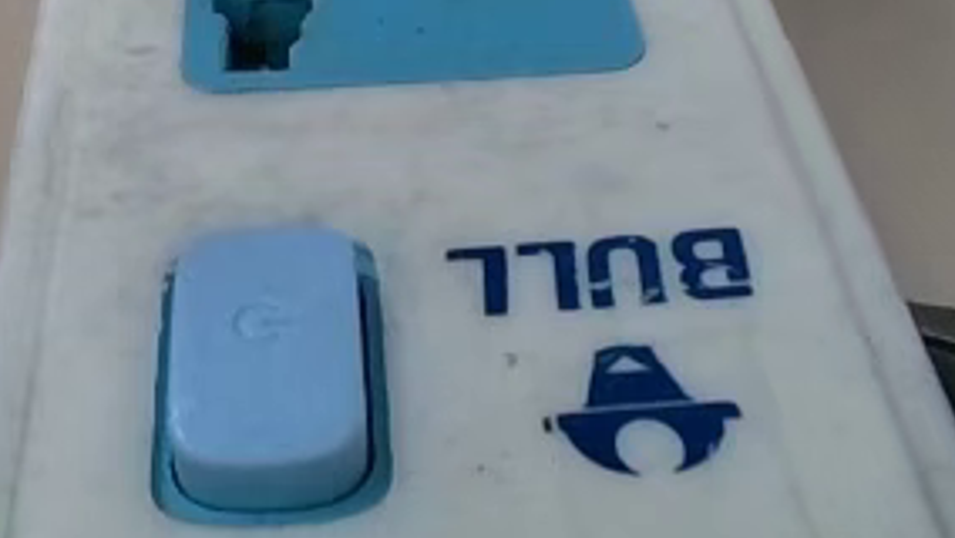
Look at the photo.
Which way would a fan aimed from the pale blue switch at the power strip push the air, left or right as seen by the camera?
right
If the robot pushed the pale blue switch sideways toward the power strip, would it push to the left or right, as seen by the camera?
right
